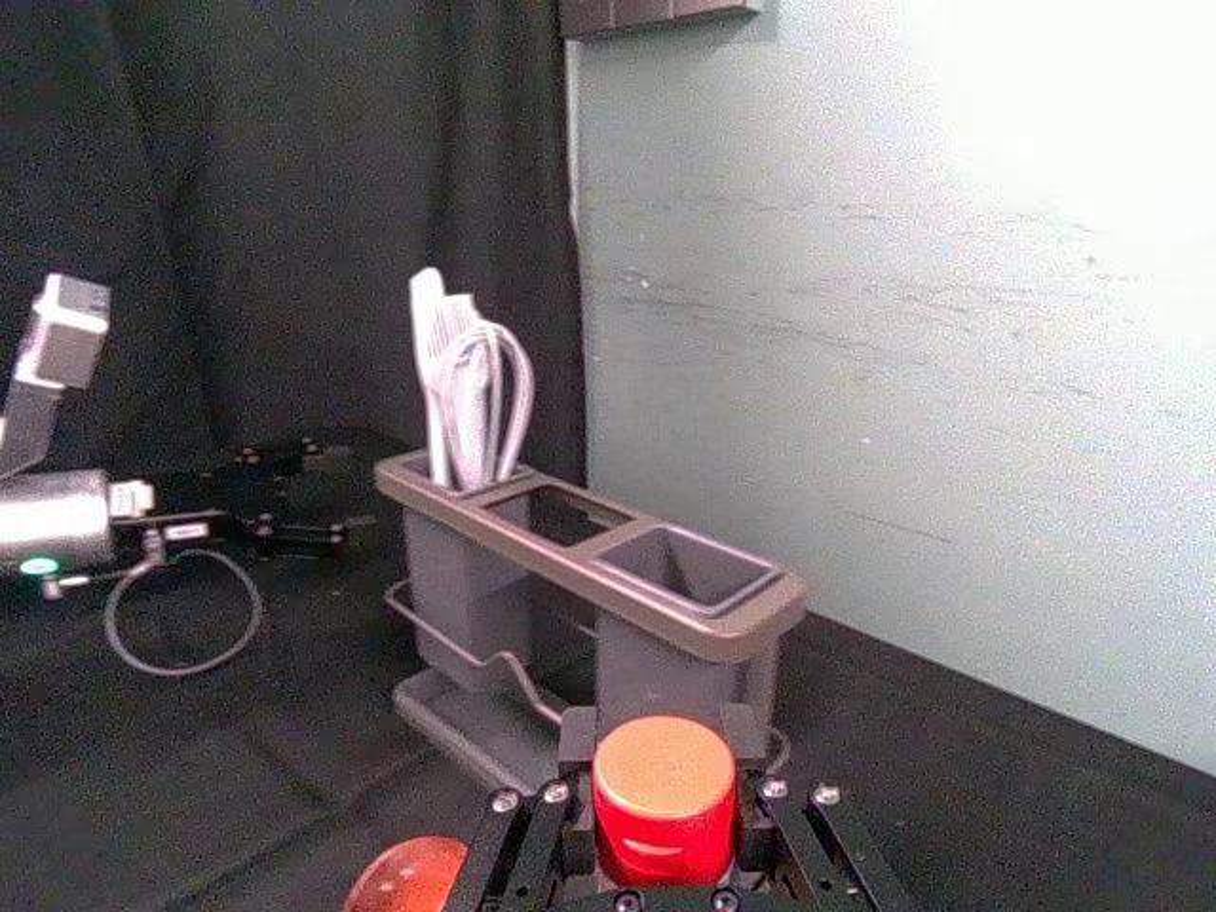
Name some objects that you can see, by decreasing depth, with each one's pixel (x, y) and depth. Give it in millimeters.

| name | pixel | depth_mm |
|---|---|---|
| white plastic fork | [468, 417] | 393 |
| gray utensil holder | [690, 624] | 267 |

